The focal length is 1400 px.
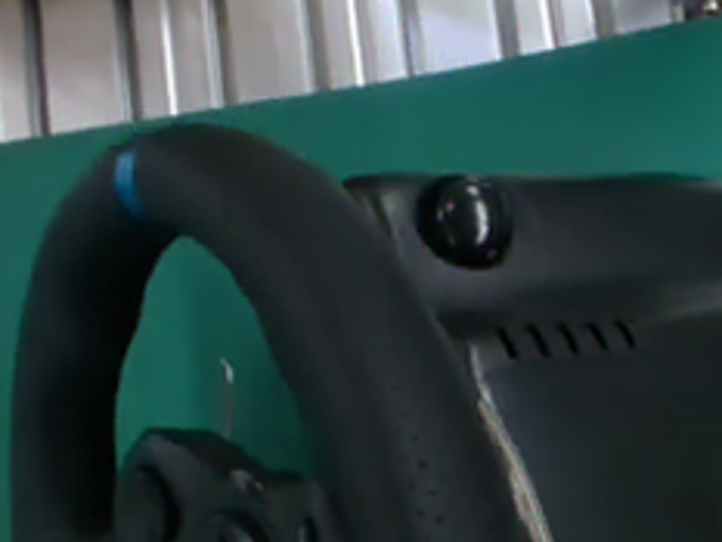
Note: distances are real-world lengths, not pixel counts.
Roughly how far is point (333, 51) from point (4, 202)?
0.147 meters

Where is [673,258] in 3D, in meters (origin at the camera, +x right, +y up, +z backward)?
(0.101, 0.004, -0.444)

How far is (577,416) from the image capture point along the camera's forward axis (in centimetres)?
38.8

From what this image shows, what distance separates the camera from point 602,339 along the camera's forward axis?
0.407 m

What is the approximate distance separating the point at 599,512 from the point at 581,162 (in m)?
0.195

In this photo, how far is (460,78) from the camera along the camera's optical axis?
557 millimetres

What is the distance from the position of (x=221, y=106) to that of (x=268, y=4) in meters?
0.047

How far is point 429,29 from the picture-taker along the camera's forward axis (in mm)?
577

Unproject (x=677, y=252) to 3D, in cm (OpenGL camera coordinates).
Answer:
(10.2, 0.6, -44.6)

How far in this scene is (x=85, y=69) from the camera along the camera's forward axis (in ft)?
1.975

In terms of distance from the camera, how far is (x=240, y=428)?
55.1 cm

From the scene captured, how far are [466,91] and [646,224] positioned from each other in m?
0.130

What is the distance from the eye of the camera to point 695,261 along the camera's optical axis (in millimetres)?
446

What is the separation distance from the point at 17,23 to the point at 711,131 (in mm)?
295

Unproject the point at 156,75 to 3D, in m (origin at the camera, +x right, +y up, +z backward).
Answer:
(-0.084, 0.081, -0.596)

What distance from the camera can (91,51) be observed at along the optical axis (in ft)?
1.980

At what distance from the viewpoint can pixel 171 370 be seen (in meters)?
0.563

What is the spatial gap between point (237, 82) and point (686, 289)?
0.232 metres
